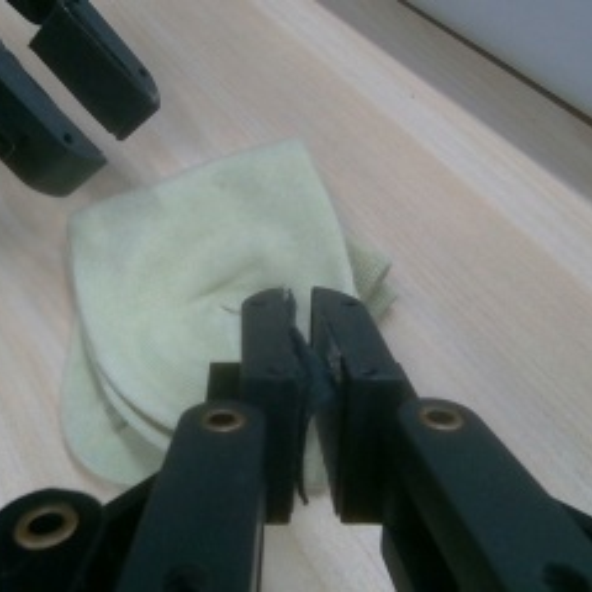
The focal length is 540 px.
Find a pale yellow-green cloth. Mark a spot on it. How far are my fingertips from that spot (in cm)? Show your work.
Where the fingertips would meet: pixel (290, 327), depth ≈ 11.2 cm
Pale yellow-green cloth: pixel (220, 235), depth ≈ 14.5 cm
Forward = object depth - fingertip depth = 14.5 - 11.2 = 3.3 cm
Right of the fingertips ≈ -1.6 cm
Down from the fingertips ≈ -2.3 cm
Total distance = √(forward² + right² + down²) = √(3.3² + (-1.6)² + (-2.3)²) = 4.3 cm
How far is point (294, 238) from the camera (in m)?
0.14
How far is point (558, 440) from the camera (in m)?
0.14
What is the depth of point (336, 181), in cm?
19.2
